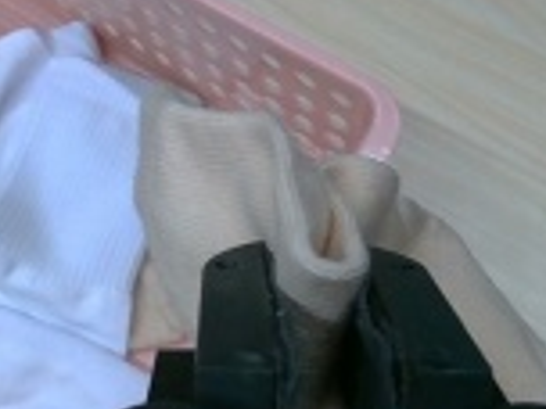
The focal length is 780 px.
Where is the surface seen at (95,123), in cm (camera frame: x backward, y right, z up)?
(-34.2, -7.8, 3.5)

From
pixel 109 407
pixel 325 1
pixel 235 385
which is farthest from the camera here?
pixel 325 1

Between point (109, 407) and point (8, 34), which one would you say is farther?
point (8, 34)

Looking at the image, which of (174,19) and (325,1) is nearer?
(174,19)

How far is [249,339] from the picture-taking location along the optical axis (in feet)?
0.27

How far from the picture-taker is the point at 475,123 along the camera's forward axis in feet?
1.17

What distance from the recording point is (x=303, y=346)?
9.7cm

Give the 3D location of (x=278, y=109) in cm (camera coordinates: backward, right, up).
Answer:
(-32.3, 0.2, 3.8)

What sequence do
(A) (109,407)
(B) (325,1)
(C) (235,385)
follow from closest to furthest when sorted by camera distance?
(C) (235,385)
(A) (109,407)
(B) (325,1)

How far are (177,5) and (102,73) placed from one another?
2.60 inches

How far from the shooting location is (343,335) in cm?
9.8

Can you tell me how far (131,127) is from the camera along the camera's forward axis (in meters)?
0.35

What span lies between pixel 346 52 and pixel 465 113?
6.2cm

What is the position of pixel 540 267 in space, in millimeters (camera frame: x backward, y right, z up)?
(-332, 112, -27)

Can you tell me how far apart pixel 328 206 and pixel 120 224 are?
0.749 feet

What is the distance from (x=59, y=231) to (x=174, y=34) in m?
0.09

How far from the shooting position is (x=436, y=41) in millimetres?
373

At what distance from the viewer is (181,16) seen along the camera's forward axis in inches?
12.13

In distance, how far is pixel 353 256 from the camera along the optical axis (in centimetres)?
9.9

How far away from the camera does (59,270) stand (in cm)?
31.6

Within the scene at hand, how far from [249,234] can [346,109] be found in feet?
0.59

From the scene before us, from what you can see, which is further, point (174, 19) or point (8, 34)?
point (8, 34)
